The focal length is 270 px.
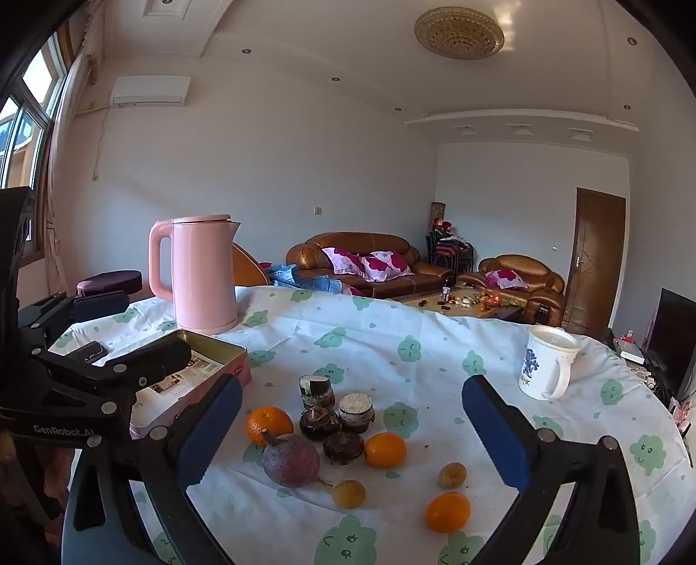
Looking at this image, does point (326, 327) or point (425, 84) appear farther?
point (425, 84)

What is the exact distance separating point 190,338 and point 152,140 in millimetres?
2499

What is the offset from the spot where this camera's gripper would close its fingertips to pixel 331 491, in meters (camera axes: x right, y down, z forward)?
(-0.019, 0.133, 0.061)

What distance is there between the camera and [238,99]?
2.005m

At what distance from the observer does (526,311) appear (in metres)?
2.580

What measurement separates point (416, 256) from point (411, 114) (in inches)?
90.27

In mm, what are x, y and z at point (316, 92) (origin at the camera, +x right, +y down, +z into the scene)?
(-432, -2543, 2536)

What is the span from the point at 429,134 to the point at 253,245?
3613 mm

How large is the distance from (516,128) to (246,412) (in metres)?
4.462

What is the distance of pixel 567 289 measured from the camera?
3.071 metres

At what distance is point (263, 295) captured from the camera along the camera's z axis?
1.933 feet

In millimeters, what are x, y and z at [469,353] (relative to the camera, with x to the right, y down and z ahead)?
(214, 98, 443)

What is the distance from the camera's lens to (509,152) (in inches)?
132.22

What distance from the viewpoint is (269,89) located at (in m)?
2.181

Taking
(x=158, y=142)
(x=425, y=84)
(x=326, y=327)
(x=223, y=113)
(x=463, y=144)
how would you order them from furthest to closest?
(x=463, y=144)
(x=425, y=84)
(x=223, y=113)
(x=158, y=142)
(x=326, y=327)

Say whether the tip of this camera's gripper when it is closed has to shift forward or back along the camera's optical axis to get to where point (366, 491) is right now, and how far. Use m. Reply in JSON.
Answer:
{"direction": "forward", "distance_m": 0.063}

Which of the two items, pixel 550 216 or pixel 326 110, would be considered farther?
pixel 550 216

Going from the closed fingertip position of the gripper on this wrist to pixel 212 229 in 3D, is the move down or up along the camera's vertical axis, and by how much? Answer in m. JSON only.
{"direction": "up", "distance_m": 0.165}

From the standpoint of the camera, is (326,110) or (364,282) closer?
(364,282)

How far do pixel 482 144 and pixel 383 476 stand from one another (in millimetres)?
5028

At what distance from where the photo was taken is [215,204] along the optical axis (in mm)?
2244

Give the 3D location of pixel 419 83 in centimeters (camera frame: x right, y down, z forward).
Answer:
(84.5, -267.0, 242.4)

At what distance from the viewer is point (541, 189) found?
3.121 meters

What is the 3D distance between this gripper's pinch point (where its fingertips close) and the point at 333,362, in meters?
0.300

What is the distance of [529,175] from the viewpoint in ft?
10.526

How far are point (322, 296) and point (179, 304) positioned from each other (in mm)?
304

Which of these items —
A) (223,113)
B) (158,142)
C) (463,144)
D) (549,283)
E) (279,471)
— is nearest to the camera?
(279,471)
